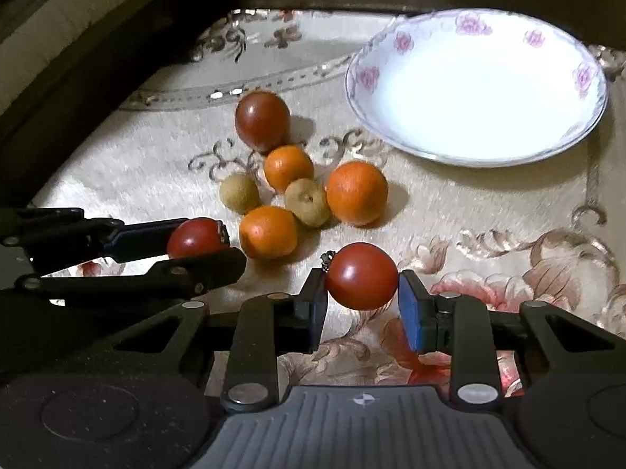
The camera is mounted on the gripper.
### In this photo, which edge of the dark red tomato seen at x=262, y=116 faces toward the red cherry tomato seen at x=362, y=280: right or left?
Right.

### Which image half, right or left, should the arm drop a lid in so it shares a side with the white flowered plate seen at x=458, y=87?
Right.

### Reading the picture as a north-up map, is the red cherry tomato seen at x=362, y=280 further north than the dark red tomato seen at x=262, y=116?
No.

